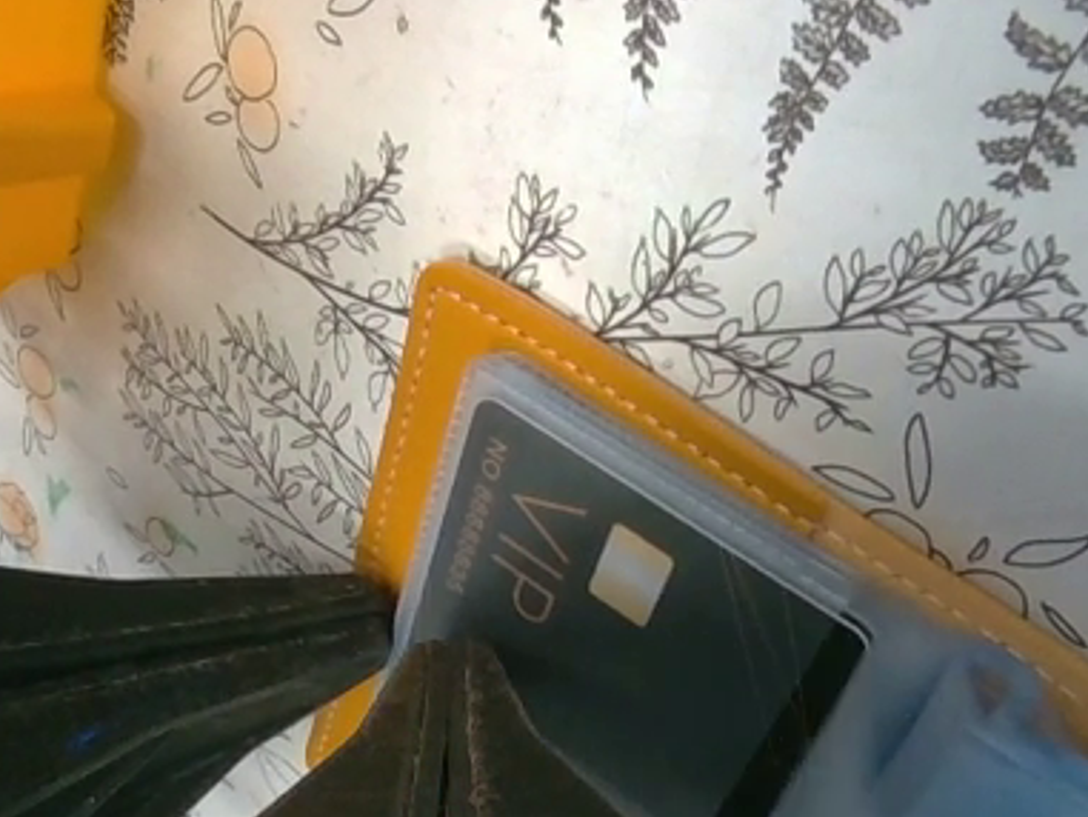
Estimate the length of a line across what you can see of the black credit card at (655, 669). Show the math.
Real span ≈ 5.4 cm
Opposite edges: (437, 531), (799, 760)
Span in pixels = √((799 - 437)² + (760 - 531)²) = 428 px
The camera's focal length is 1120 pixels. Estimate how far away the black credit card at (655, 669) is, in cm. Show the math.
Depth = focal length × real span / span in pixels = 1120 × 5.4 / 428 = 14.1 cm
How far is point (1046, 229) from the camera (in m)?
0.098
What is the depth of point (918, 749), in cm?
11.3
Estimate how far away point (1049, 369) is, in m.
0.102
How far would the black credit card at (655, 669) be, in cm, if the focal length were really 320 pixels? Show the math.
Depth = focal length × real span / span in pixels = 320 × 5.4 / 428 = 4.0 cm
